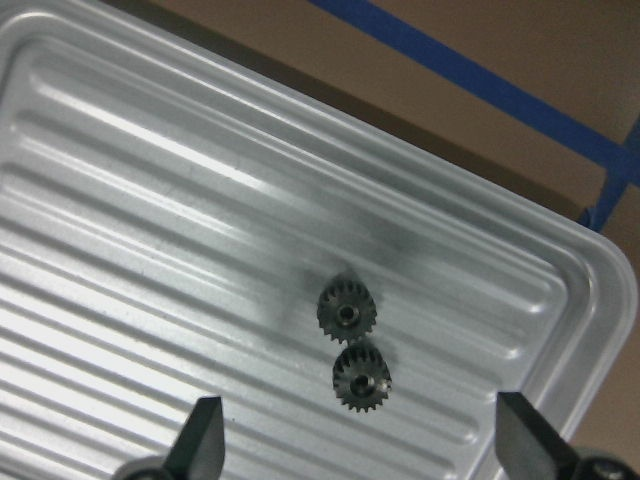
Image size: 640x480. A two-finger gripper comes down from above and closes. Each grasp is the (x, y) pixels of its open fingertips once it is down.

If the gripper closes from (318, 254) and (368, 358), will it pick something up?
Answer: No

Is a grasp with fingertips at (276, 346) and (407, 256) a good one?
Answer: Yes

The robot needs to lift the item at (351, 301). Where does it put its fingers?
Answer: [[288, 322], [400, 292]]

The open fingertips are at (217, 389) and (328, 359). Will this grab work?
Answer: No

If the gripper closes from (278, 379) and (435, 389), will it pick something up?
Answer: Yes

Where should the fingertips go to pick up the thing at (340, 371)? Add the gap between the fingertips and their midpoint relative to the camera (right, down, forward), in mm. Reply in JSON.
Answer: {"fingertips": [[303, 387], [414, 360]], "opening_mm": 44, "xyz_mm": [14, 51, 177]}

